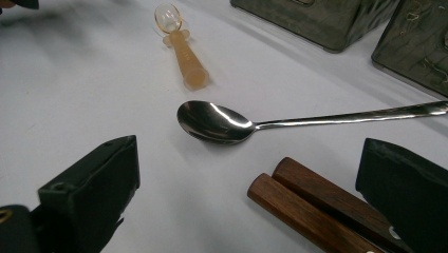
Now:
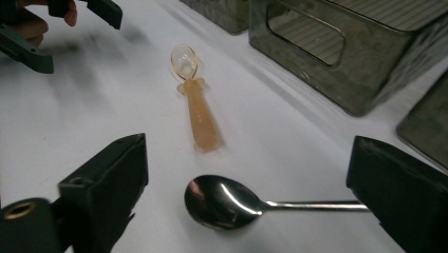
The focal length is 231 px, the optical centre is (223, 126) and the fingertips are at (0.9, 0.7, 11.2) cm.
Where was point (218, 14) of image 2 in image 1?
out of view
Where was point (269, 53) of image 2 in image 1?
[250, 8]
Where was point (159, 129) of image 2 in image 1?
[147, 76]
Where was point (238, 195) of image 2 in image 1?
[229, 116]
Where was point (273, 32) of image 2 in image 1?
out of view
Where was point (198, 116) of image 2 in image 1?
[185, 55]
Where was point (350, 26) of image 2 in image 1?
out of view
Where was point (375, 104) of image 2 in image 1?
[350, 41]
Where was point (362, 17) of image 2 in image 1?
out of view
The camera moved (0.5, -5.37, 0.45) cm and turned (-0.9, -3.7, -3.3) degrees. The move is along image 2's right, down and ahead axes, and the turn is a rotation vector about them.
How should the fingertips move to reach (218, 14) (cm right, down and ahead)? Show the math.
Match in image 1: out of view, so can't triangulate
Estimated depth ~ 27.8 cm
Right of the camera ~ -0.7 cm
Down from the camera ~ -13.7 cm
From the fingertips = (right, down, depth) - fingertips = (-0.7, -13.7, 27.8) - (0.9, 0.7, 11.2) = (-1.6, -14.4, 16.6) cm
Between the fingers? no
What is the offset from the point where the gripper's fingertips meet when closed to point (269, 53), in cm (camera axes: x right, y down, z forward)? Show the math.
Match in image 1: (250, 8)
Lens distortion: small
Corrected for the turn = (250, 8) rotated by (0.9, 3.7, 3.3) degrees = (273, 4)
Shift in y = 4 - 53 = -49 px
Pixels from centre = 4 - 126 = -122 px
Depth = (focal length * move down - pixels from centre * move ahead) / shift = (231 * (-5.37) - (-122) * 0.45) / (-49) = (-1240.47 - (-54.9)) / (-49) = -1185.57 / (-49) = 24.2 cm
Right of the camera = (x - centre x) * depth / focal length = (269 - 223) * 24.2 / 231 = 4.8 cm
Down from the camera = (y - centre y) * depth / focal length = (53 - 126) * 24.2 / 231 = -7.6 cm
From the fingertips = (right, down, depth) - fingertips = (4.8, -7.6, 24.2) - (0.9, 0.7, 11.2) = (3.9, -8.3, 13.0) cm
Between the fingers? no
